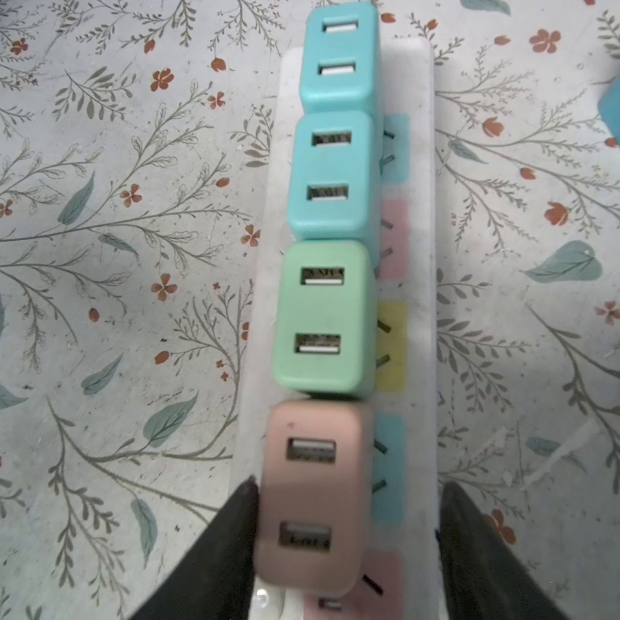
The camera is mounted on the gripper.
- Which half of a non-mirrored copy of this photo contains the white power strip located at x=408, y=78, right or left?
= right
- If the robot shifts sideways to the camera's left, does it go toward or away from the white power strip?
= away from
